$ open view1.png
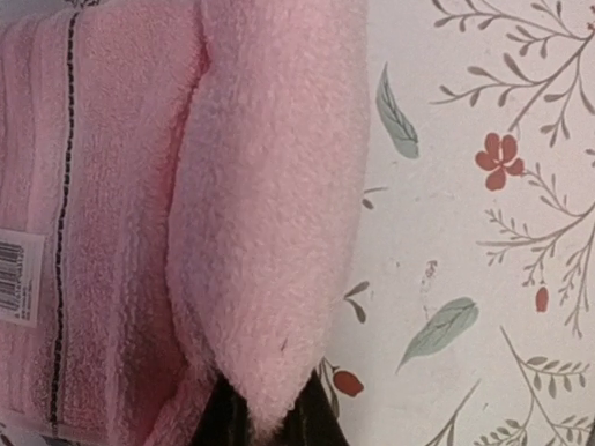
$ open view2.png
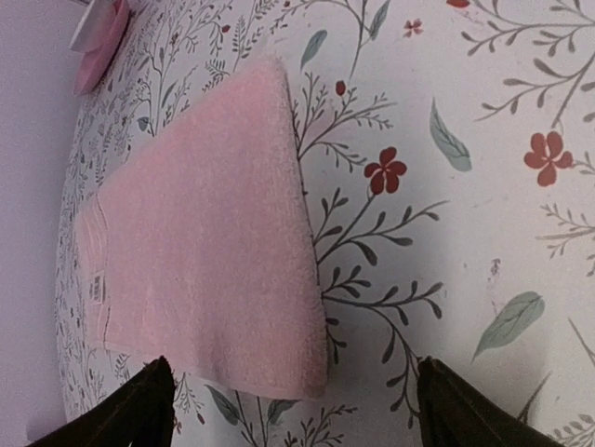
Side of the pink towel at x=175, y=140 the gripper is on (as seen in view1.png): right
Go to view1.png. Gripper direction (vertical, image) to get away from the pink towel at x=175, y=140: down.
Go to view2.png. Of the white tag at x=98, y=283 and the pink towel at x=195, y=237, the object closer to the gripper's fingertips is the pink towel.
